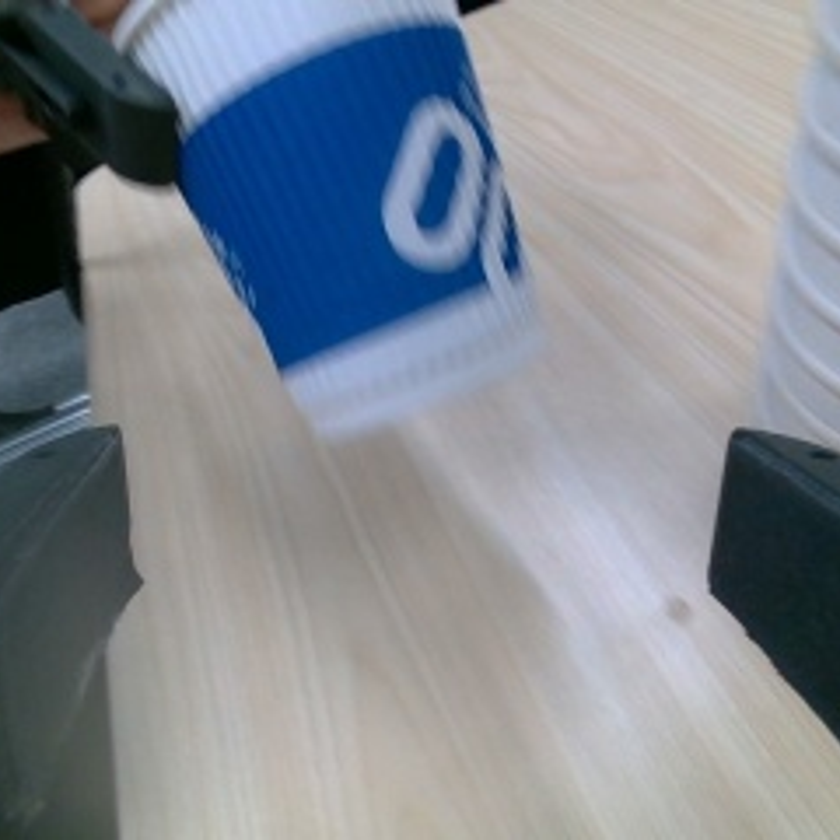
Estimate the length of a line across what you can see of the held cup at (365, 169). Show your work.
Physical size ≈ 6.1 cm
Edge pixels: (208, 237), (485, 118)
Size in pixels = √((485 - 208)² + (237 - 118)²) = 301 px
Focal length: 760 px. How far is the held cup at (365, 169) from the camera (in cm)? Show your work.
Depth = focal length × physical size / size in pixels = 760 × 6.1 / 301 = 15.4 cm
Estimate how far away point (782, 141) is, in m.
0.308
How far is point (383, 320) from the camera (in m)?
0.150
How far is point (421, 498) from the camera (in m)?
0.236
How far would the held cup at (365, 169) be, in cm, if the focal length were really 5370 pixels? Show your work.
Depth = focal length × physical size / size in pixels = 5370 × 6.1 / 301 = 108.8 cm
